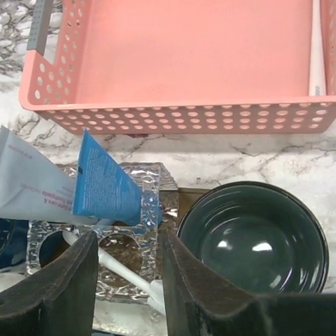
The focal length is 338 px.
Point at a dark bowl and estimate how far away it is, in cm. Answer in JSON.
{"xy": [252, 241], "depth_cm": 28.2}
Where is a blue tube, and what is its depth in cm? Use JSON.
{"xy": [108, 183], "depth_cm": 20.0}
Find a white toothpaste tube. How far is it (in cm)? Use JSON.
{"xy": [28, 192], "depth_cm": 20.3}
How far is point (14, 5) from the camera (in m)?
0.463
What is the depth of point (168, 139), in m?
0.358
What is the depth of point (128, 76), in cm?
38.6
